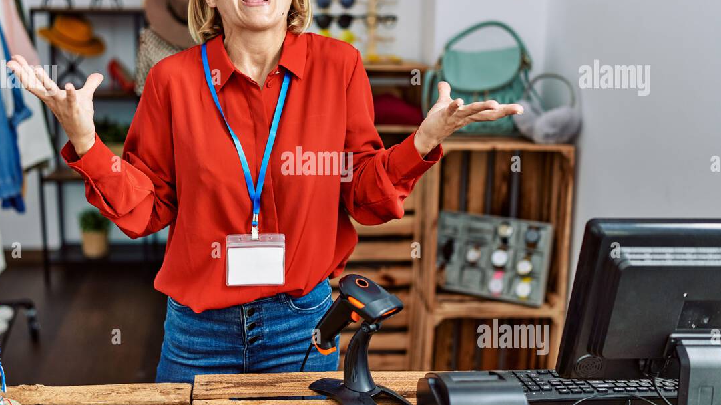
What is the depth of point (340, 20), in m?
3.363
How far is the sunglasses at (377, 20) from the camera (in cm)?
332.6
